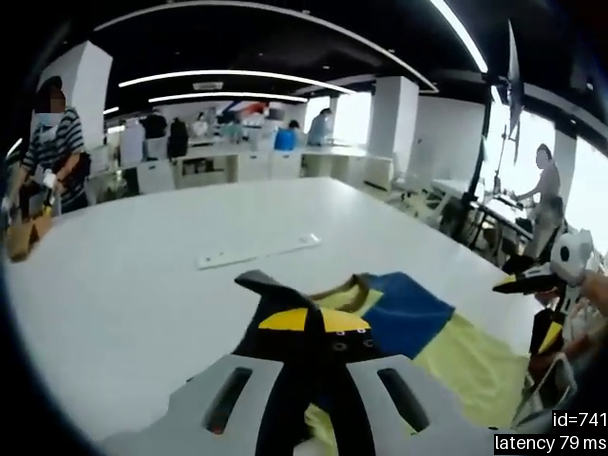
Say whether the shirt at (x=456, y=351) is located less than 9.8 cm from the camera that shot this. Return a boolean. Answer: False
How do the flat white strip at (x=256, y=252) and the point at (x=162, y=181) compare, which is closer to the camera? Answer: The flat white strip at (x=256, y=252).
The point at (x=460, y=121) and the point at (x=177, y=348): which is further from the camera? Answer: The point at (x=460, y=121).
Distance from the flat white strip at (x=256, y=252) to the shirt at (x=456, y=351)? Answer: About 44.5 cm.
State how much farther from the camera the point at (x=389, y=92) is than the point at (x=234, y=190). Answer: About 241.1 cm.
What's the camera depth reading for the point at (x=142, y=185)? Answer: About 155.6 cm.
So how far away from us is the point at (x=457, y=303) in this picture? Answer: About 31.5 cm.
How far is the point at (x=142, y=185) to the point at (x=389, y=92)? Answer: About 436.7 cm.
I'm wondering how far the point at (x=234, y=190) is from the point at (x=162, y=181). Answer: About 154.4 cm.
